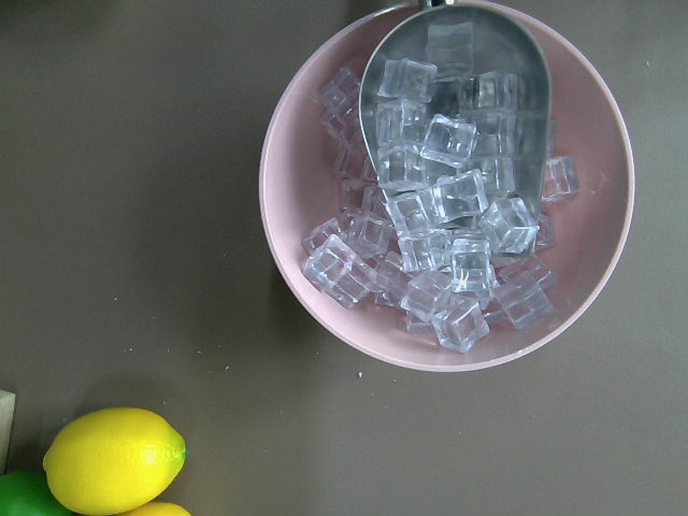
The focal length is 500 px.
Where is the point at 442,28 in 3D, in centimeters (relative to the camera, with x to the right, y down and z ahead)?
(5.1, -12.0, 26.2)

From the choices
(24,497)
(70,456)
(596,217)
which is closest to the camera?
(596,217)

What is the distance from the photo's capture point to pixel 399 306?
0.313 m

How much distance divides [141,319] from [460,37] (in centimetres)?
29.1

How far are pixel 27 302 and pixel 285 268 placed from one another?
0.233 m

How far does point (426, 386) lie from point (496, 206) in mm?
156

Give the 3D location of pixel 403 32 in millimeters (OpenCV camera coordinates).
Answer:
(30, -117, 259)

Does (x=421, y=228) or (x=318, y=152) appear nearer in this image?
(x=421, y=228)

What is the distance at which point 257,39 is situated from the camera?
1.206ft

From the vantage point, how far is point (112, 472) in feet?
1.021

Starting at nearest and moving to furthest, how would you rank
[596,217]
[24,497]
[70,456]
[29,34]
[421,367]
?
[421,367]
[596,217]
[70,456]
[24,497]
[29,34]

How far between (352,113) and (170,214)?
16.1cm

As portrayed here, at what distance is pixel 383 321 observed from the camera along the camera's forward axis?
314mm

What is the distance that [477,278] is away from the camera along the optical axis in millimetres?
273

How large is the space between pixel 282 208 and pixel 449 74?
0.120 m

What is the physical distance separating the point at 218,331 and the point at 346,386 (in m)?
0.104

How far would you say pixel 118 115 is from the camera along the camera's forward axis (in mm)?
371

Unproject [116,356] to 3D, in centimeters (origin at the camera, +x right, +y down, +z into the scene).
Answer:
(-17.2, 7.5, 37.3)

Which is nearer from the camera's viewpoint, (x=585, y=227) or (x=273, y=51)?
(x=585, y=227)

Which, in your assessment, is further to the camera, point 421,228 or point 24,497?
point 24,497

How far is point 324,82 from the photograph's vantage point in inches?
11.45

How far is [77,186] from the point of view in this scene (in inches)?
14.67

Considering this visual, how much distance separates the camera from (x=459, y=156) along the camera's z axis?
269 mm
